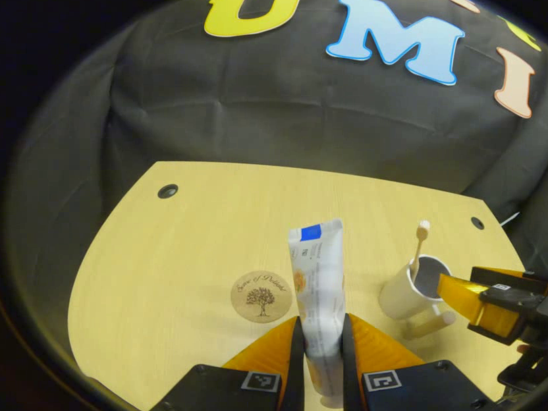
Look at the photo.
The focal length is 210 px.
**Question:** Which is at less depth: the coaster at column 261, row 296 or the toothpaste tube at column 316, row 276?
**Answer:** The toothpaste tube.

